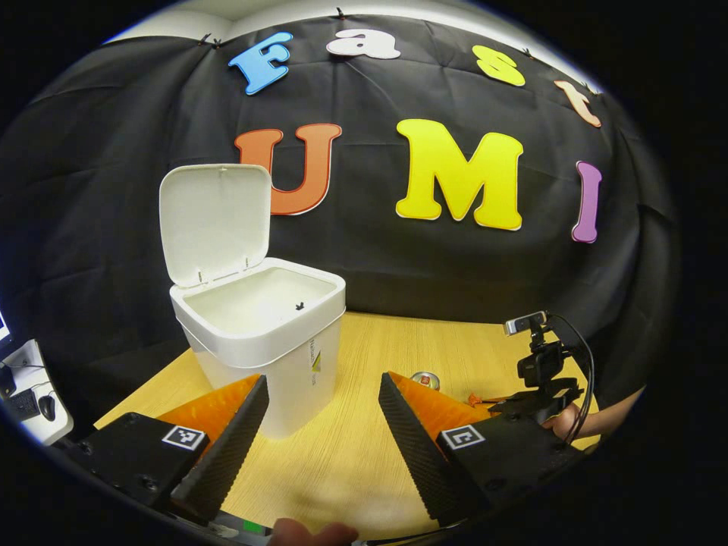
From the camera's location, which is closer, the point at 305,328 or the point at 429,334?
the point at 305,328

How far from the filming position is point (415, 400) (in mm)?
107

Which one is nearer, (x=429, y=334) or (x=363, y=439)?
(x=363, y=439)

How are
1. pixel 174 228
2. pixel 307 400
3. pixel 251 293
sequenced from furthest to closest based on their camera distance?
1. pixel 251 293
2. pixel 307 400
3. pixel 174 228

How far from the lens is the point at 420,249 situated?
24.00 inches

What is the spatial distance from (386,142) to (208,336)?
58.9 cm

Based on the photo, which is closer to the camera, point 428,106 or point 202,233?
point 202,233

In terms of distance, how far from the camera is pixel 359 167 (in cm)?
55.0

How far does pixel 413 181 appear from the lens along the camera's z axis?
54.5cm

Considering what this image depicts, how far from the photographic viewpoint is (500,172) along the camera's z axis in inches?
19.90

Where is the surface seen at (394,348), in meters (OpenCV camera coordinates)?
(0.081, 0.211, 0.574)

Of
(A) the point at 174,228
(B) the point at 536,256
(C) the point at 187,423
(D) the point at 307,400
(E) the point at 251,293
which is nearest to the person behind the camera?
(C) the point at 187,423

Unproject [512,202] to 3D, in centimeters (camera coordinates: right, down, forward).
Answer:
(39.6, -20.9, 52.6)

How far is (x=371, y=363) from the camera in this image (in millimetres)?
518

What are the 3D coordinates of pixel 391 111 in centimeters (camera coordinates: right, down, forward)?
(9.0, -46.8, 48.9)

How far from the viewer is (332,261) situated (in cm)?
64.1

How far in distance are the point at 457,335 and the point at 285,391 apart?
531mm

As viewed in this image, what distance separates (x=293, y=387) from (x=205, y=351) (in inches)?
4.74

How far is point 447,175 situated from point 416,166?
3.16 inches

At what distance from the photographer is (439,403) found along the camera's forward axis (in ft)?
0.334

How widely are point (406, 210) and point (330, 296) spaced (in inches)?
15.12

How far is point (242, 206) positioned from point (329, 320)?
0.228 metres

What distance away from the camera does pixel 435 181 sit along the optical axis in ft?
1.770
